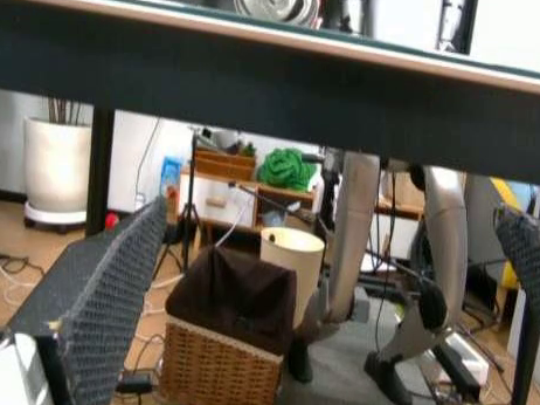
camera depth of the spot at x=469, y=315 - 204.7 cm
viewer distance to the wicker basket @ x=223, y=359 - 95.4 cm
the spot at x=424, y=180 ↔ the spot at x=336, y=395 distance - 56.1 cm
